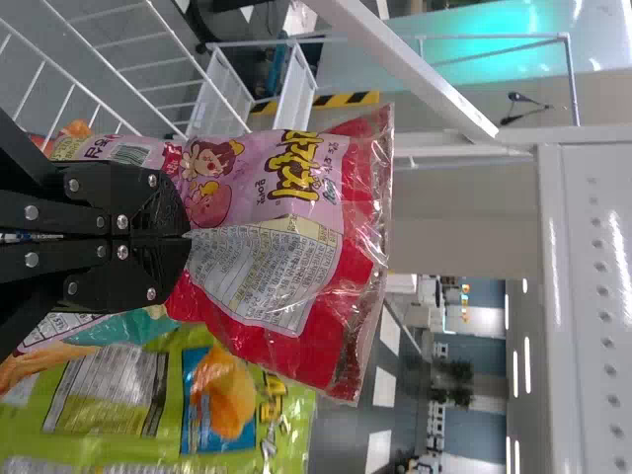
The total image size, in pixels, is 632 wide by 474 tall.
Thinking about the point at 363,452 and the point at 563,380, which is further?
the point at 363,452

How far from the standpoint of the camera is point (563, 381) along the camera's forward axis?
0.230 m

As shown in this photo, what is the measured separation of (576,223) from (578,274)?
36 millimetres

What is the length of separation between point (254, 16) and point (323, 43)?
17.79 inches

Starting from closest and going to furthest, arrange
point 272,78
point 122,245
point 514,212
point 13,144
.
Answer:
point 13,144 < point 122,245 < point 514,212 < point 272,78

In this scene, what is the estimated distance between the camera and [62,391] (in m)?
0.233

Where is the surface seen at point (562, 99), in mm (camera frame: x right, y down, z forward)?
(934, -525, 1488)

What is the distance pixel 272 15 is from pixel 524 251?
6.991 feet

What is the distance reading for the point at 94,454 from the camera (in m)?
0.228

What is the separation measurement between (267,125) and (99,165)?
2083 mm

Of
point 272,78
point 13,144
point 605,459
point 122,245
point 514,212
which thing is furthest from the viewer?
point 272,78

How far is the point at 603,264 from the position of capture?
24.7 cm

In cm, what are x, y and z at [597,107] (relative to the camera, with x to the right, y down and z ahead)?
(108.3, -50.0, 150.4)

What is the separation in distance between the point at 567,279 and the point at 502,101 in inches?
64.03

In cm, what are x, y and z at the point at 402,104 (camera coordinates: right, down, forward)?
(38.8, -62.1, 184.1)

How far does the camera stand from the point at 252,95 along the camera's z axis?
90.98 inches

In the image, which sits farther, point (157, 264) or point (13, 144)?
point (157, 264)

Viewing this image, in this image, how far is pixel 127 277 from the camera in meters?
0.132

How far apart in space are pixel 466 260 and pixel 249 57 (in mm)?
1701

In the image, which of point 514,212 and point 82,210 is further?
point 514,212

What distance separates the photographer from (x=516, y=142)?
0.975ft

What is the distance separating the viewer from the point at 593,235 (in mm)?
255

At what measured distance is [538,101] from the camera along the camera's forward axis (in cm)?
153.7
